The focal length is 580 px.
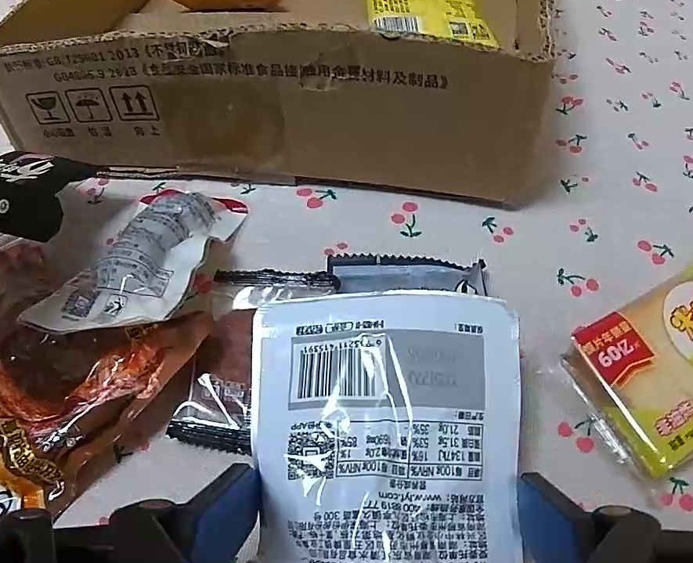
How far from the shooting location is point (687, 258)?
0.23m

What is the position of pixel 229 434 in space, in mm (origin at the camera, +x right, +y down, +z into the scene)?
(-39, 50, 187)

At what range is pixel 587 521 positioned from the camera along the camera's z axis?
3.52 inches

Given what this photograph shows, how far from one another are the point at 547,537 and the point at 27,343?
17.6cm

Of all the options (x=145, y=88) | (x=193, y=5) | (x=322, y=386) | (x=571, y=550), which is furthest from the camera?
(x=193, y=5)

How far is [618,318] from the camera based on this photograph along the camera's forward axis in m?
0.19

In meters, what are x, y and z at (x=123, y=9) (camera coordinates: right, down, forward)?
(-0.146, -0.180, 0.332)

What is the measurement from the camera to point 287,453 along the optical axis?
13.9cm

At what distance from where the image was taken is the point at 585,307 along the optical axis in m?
0.21

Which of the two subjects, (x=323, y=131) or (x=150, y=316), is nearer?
(x=150, y=316)

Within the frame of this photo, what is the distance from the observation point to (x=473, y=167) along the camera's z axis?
0.23 metres

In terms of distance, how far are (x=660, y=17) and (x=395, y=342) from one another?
1.268ft

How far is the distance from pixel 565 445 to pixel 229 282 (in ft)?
0.46

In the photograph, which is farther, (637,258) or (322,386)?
(637,258)

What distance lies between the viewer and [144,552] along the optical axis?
0.07 metres

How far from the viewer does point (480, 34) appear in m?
0.28

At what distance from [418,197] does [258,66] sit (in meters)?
0.09

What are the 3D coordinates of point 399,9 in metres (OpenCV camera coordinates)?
(0.026, -0.148, 0.291)

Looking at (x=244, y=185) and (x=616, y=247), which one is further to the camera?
(x=244, y=185)

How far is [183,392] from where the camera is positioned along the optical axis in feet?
0.65

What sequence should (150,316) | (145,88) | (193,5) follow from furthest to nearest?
1. (193,5)
2. (145,88)
3. (150,316)

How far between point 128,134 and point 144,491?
0.507 ft

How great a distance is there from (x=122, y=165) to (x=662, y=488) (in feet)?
0.88
